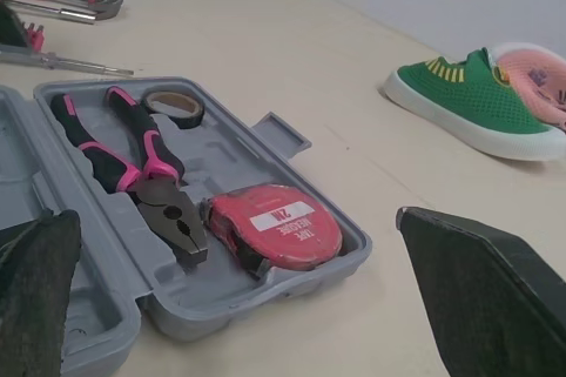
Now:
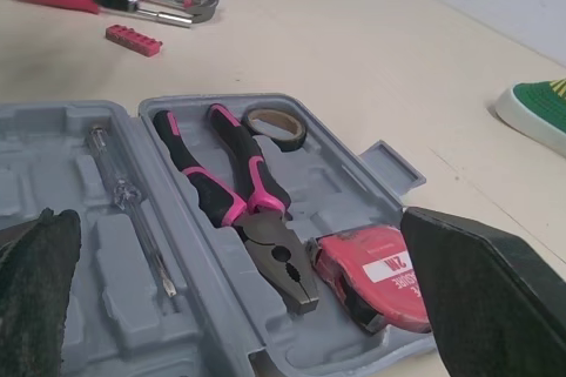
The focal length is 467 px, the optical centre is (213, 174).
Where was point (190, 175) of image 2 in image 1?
[85, 150]
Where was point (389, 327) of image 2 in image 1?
[273, 268]
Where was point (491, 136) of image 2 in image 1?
[379, 113]
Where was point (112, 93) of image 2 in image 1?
[9, 83]
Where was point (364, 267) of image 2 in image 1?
[251, 219]
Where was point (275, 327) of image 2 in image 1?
[167, 278]
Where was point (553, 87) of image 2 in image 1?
[428, 66]
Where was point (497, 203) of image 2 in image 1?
[381, 167]
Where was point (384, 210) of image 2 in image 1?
[275, 173]
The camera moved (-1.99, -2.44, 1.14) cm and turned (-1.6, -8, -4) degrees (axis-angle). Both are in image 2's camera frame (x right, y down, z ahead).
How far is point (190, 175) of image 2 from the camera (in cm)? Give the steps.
Match in image 1: (85, 150)
Lens distortion: small
With the camera's turn undone = (85, 150) rotated by (1.6, 8, 4) degrees = (155, 131)
Shift in y = 131 - 175 = -44 px
Pixels from centre = 131 - 174 = -43 px
Depth = (focal length × move down - pixels from centre × move ahead) / shift = (467 × (-2.44) - (-43) × 1.14) / (-44) = (-1139.48 - (-49.02)) / (-44) = -1090.46 / (-44) = 24.8 cm
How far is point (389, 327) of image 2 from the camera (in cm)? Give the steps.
Match in image 1: (273, 268)
Lens distortion: small
With the camera's turn undone = (273, 268) rotated by (1.6, 8, 4) degrees = (334, 263)
Shift in y = 263 - 327 = -64 px
Pixels from centre = 263 - 174 = 89 px
Depth = (focal length × move down - pixels from centre × move ahead) / shift = (467 × (-2.44) - 89 × 1.14) / (-64) = (-1139.48 - 101.46) / (-64) = -1240.94 / (-64) = 19.4 cm
